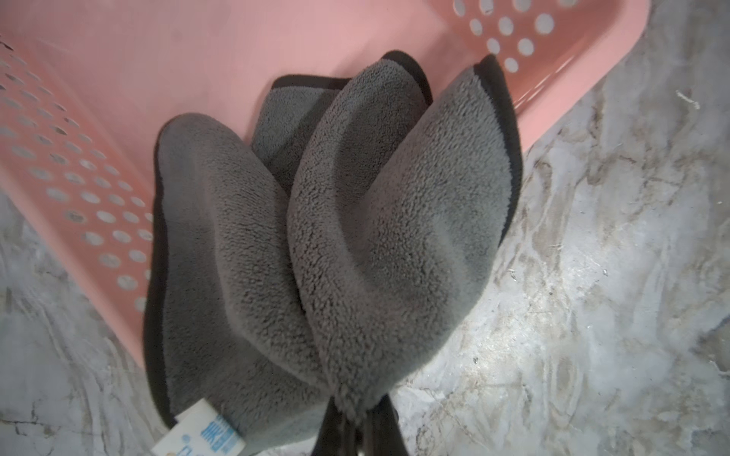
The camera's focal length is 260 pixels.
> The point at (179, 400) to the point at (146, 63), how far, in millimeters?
219 millimeters
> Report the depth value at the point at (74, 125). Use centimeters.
18.6 centimeters
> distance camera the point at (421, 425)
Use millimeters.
194 millimeters
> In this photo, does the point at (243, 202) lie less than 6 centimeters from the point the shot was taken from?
No
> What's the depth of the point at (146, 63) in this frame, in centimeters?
19.1 centimeters
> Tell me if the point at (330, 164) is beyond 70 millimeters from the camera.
Yes
